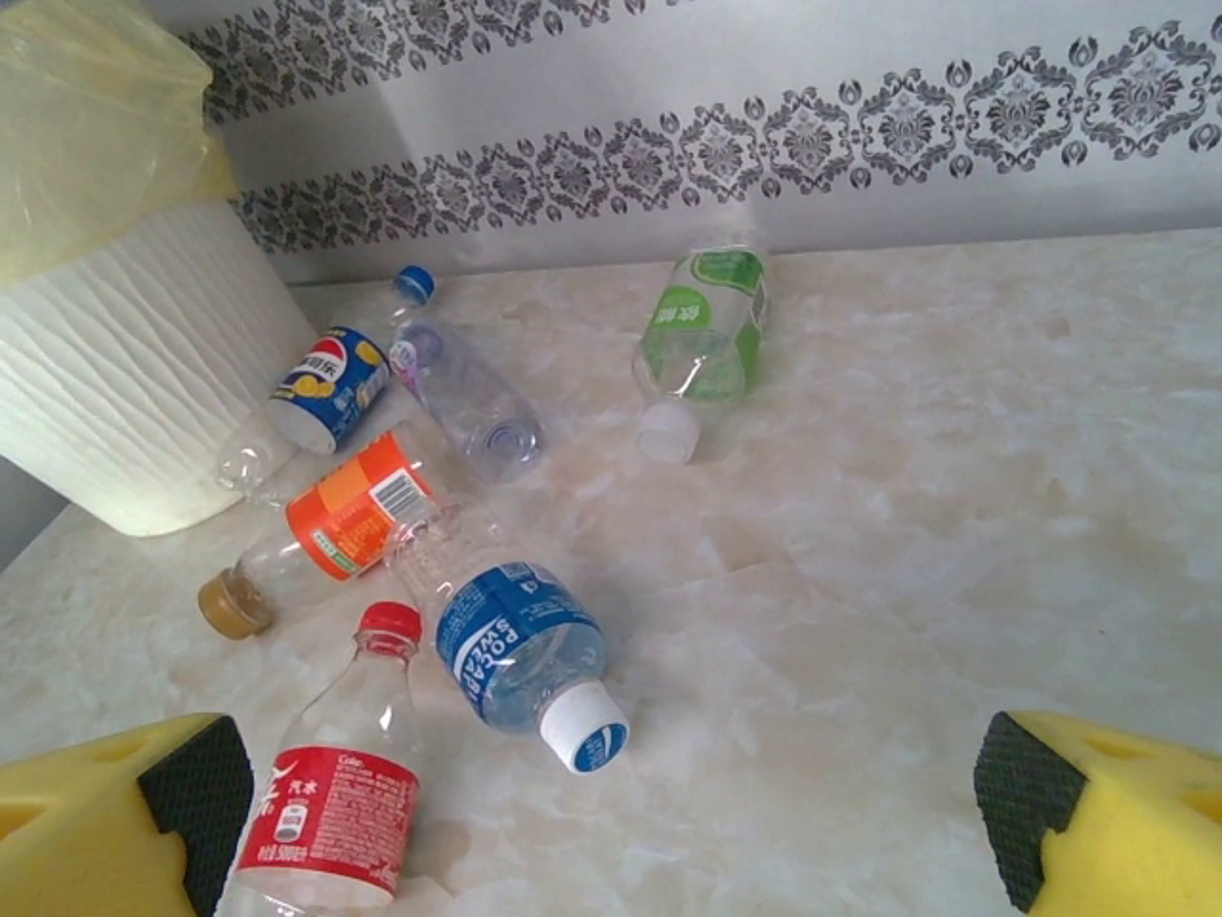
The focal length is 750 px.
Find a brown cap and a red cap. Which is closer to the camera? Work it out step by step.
Brown cap: at (235, 610), depth ≈ 42.6 cm
Red cap: at (396, 619), depth ≈ 36.7 cm
Compare the depths: 36.7 < 42.6
Closer: red cap
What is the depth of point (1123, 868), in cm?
6.9
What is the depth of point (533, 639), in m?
0.30
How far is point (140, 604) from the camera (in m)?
0.51
